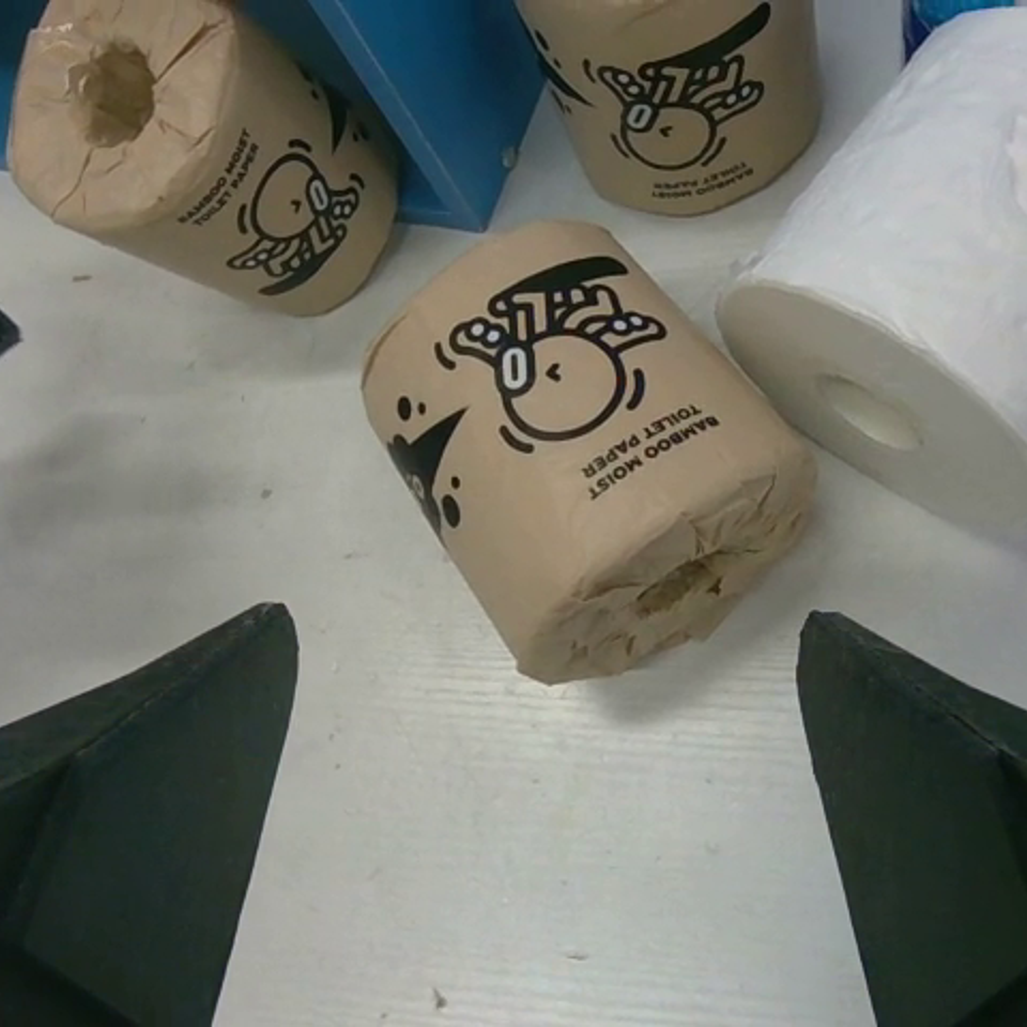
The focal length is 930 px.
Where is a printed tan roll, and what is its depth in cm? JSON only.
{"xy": [604, 465], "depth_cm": 24.6}
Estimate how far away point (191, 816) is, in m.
0.107
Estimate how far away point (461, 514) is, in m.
0.271
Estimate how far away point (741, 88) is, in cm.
32.1
